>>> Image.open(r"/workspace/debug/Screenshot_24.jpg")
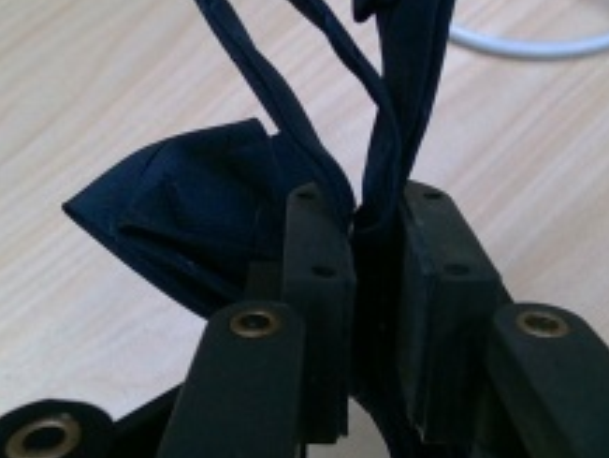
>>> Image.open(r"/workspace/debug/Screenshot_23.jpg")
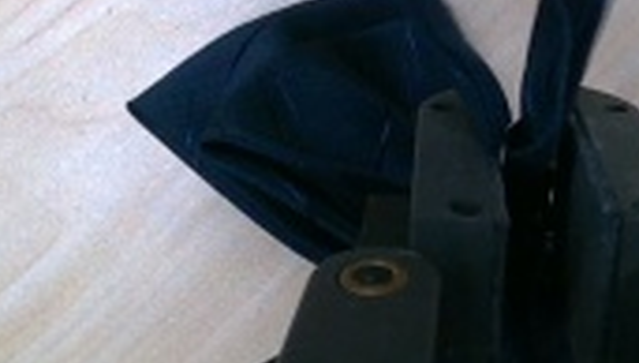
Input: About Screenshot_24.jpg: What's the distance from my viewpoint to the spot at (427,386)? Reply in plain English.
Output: The spot at (427,386) sits about 0.084 meters away.
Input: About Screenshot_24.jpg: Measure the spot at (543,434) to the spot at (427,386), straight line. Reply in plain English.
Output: 0.024 meters
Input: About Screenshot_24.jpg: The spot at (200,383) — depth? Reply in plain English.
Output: Somewhere near 0.066 meters.
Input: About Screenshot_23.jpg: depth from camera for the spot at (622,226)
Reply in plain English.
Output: 0.077 meters.
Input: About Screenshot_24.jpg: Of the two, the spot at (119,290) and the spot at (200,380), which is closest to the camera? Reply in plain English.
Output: The spot at (200,380), by the look of it.
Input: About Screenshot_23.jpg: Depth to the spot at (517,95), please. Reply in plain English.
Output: It's 0.116 meters away.
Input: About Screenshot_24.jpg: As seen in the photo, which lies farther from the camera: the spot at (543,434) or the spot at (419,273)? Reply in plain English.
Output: The farther one is the spot at (419,273).
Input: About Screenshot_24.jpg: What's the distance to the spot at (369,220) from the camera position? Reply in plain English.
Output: Close to 0.104 meters.
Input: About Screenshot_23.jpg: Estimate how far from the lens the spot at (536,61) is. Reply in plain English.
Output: Roughly 0.103 meters.
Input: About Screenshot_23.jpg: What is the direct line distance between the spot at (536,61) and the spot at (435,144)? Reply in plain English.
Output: They're about 0.019 meters apart.
